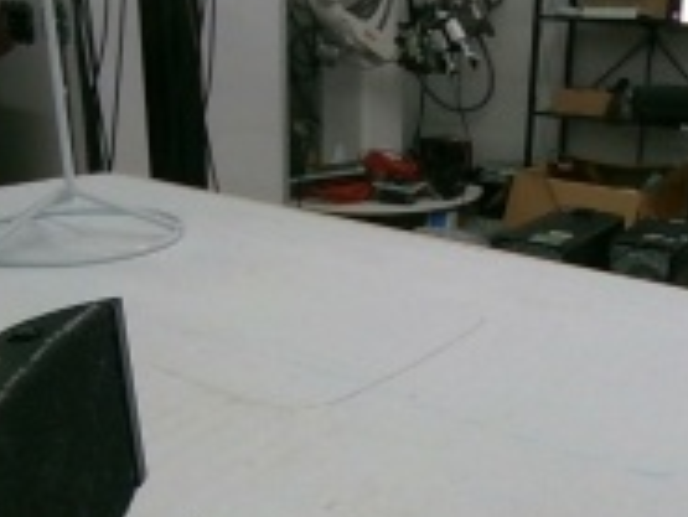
From the look of it, the point at [306, 109] is 3.22 metres from the camera.
The Euclidean distance from the point at [269, 288] to the point at [682, 16] measures 1.49 metres.
The z-distance from the camera to the point at [682, 16] is 1.62 metres.
The photo places the point at [567, 180] at a depth of 2.70 metres.
In this image, the depth of the point at [269, 288] is roughly 0.43 metres.
In the real scene, the point at [165, 410] and the point at [615, 31] are separated by 3.37 metres, point to point.
The camera is separated from the point at [165, 410] by 0.30 metres.
